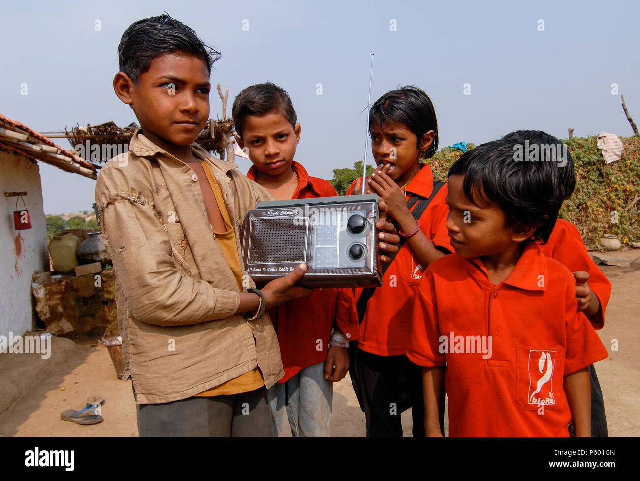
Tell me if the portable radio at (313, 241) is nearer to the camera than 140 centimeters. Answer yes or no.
Yes.

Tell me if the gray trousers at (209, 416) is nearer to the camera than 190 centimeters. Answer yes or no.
Yes.

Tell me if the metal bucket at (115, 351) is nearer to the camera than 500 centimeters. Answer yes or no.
Yes.

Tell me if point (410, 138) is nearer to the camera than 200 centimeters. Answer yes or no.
Yes.

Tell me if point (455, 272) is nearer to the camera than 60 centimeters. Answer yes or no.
No.

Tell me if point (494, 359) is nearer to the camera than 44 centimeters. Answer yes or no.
No.

